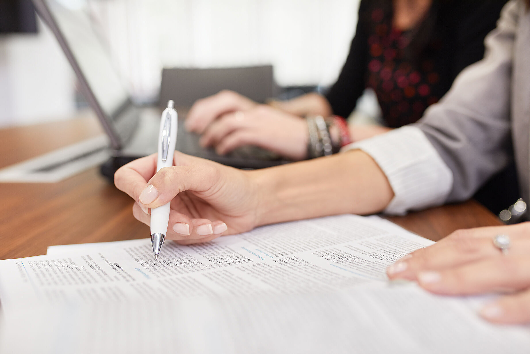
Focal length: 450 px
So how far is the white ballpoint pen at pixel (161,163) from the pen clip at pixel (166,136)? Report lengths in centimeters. 2.3 cm
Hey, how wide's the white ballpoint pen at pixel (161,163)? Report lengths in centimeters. 1.3 cm
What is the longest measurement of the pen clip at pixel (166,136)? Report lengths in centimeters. 4.3 cm
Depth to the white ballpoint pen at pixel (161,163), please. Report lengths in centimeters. 37.8 cm
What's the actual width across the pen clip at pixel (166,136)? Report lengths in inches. 0.3 in
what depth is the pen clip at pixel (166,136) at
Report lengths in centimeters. 38.0 cm
